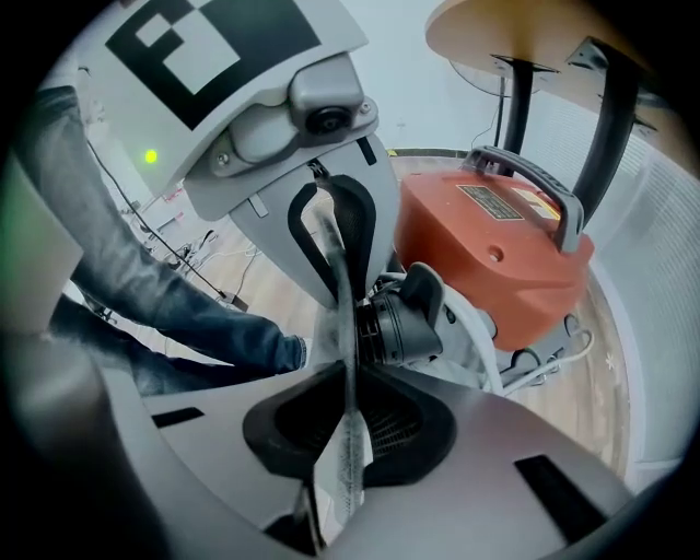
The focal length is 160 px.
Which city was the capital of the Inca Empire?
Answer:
Cusco
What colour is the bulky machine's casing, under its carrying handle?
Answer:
Orange-red
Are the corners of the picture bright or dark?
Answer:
Dark
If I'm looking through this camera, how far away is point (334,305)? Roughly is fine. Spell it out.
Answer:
thirteen centimetres
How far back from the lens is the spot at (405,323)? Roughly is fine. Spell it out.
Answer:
eleven centimetres
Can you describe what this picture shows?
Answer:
A wide-angle view from a gripper shows its jaws near a black ribbed fitting, with a bulky machine with a handle, table legs and a person's sleeved arm around it.
